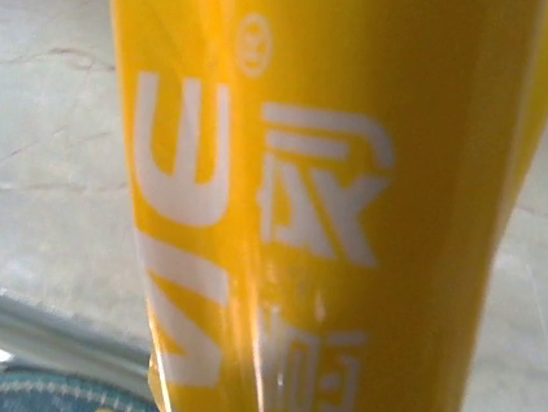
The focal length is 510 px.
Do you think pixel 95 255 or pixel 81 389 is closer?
pixel 95 255

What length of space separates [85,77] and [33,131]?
0.026 metres

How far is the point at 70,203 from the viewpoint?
16.3cm

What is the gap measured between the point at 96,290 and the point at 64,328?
0.026 m

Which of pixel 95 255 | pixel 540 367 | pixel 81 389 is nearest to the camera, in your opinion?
pixel 540 367

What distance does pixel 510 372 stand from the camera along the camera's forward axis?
0.488 feet

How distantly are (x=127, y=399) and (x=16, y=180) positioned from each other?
90mm

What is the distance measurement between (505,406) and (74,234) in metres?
0.149

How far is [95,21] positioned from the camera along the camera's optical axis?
0.138 meters

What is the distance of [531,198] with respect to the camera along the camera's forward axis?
12.7 centimetres

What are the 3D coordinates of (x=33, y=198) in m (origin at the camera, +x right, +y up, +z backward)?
(-0.077, 0.002, -0.166)

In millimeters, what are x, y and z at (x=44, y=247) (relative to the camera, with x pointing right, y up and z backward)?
(-77, -14, -173)

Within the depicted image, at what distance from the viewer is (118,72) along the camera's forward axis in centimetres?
13.7

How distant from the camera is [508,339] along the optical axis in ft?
0.475

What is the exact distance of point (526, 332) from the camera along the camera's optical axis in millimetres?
143

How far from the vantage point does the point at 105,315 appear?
179mm

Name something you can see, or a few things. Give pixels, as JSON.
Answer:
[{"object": "yellow spaghetti pack", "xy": [314, 251]}]

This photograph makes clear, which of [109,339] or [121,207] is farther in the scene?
[109,339]
